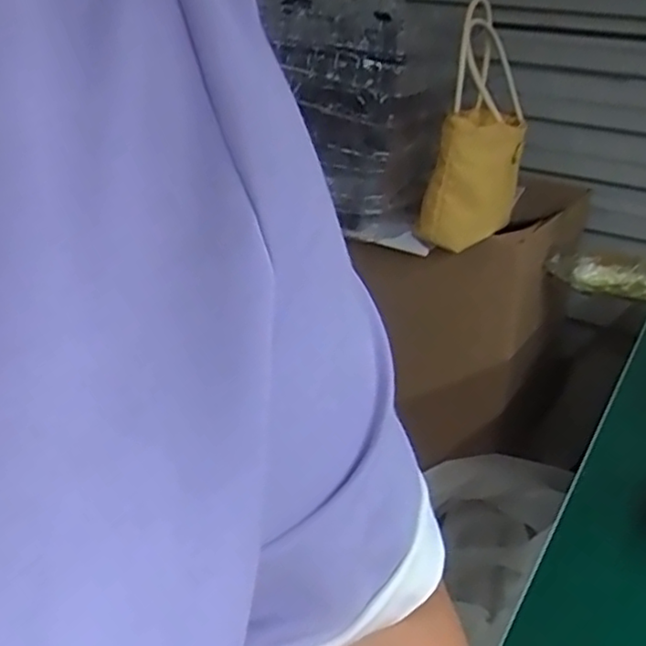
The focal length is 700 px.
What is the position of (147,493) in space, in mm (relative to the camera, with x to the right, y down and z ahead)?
(-39, 38, 156)

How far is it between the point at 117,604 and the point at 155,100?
0.11 m

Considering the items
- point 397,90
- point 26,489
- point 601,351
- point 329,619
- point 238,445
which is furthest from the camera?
point 601,351

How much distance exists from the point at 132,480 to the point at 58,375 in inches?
1.10

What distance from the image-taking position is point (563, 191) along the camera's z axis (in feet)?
3.15

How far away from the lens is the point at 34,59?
5.73 inches

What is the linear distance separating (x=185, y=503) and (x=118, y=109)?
0.09m

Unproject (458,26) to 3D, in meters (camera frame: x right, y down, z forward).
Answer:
(0.150, -0.330, 0.772)

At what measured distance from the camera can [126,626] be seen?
0.15 metres

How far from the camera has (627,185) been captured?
981mm

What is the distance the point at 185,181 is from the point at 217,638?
0.11m

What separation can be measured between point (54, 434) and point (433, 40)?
31.15 inches

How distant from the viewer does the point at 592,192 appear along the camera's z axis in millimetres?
1033

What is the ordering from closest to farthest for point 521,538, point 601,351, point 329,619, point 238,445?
point 238,445 → point 329,619 → point 521,538 → point 601,351

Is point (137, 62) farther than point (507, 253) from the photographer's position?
No

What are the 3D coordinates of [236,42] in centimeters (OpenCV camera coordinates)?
(-2.1, -6.8, 16.9)

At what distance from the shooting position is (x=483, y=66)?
0.79 metres

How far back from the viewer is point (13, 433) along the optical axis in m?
0.14

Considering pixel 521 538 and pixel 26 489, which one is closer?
pixel 26 489

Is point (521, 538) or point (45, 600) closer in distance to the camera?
point (45, 600)

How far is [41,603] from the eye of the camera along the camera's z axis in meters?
0.14

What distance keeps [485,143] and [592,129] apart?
0.30 metres

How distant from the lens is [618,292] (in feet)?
2.64
